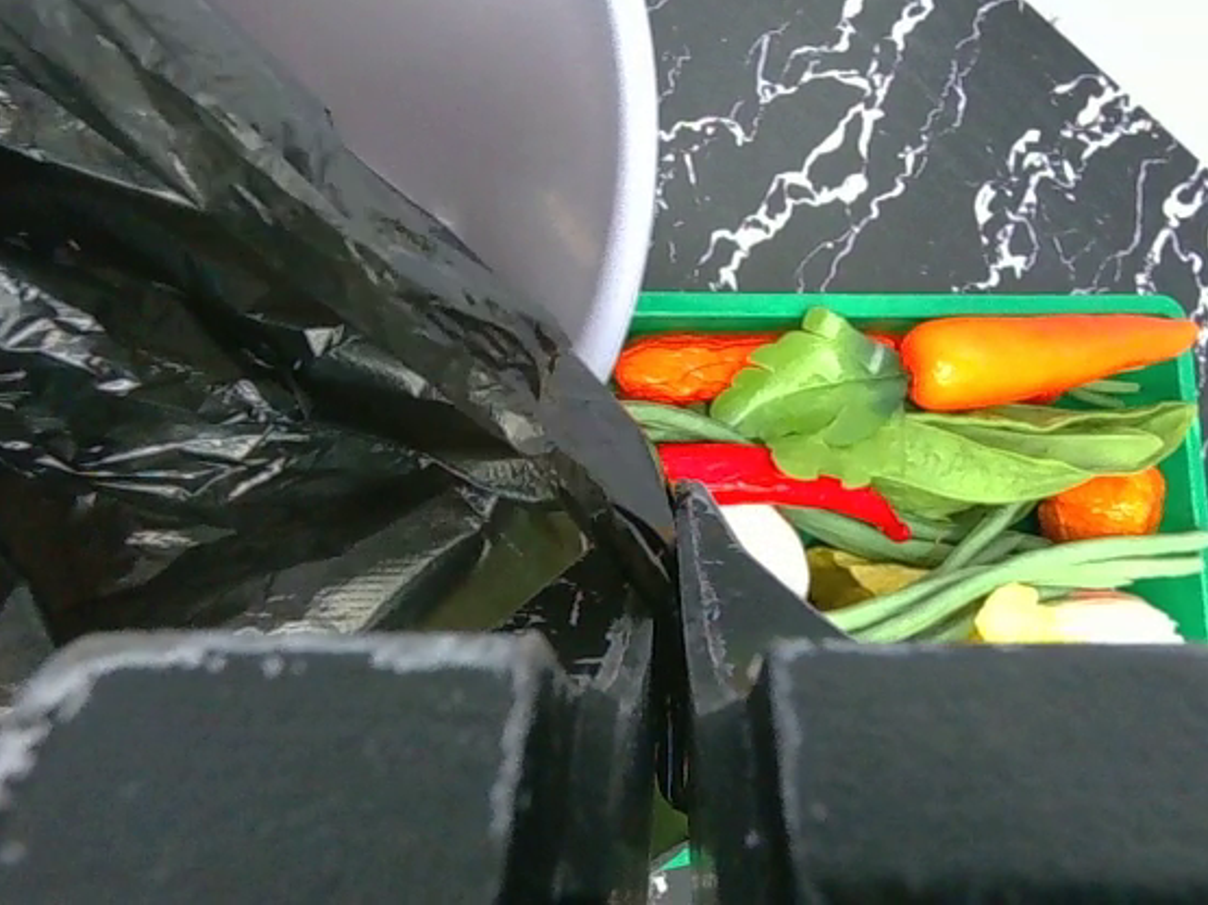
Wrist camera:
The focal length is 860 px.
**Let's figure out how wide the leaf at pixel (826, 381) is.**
6.3 cm

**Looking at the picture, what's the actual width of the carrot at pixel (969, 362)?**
3.9 cm

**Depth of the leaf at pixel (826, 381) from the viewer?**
40.4 cm

